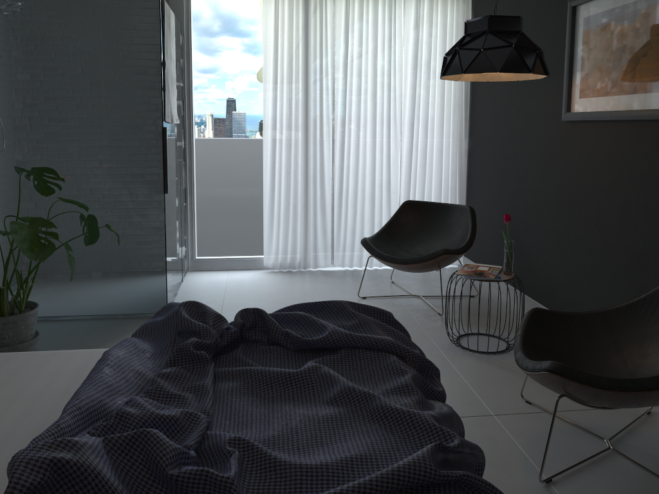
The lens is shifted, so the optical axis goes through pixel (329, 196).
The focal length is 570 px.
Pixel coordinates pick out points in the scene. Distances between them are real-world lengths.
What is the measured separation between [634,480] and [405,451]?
4.27 feet

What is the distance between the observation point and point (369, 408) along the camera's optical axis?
1.48 meters

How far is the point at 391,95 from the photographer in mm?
5029

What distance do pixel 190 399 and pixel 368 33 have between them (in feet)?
12.9

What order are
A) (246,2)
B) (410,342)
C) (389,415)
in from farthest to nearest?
(246,2), (410,342), (389,415)

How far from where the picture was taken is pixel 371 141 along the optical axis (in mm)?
5025

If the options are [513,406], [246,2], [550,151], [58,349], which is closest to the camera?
[513,406]

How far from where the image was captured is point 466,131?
513 cm

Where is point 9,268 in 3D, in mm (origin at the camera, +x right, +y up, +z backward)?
(-2071, -468, -3677)

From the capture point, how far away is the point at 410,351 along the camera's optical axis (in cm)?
178

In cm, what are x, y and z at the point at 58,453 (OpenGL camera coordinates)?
(-50, -48, -106)

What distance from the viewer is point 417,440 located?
53.7 inches

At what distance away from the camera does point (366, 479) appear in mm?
1136

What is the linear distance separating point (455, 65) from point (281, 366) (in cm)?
198

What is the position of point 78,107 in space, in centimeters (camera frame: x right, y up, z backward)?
(-159, 56, -361)

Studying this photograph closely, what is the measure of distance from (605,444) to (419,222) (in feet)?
7.99

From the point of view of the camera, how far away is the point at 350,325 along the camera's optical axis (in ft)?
6.45

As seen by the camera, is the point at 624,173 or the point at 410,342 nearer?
the point at 410,342

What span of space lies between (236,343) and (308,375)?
0.42m

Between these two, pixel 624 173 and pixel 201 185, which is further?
pixel 201 185

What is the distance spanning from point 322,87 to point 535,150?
6.11ft

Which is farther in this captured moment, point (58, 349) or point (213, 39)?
point (213, 39)

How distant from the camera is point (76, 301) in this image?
3.76 meters
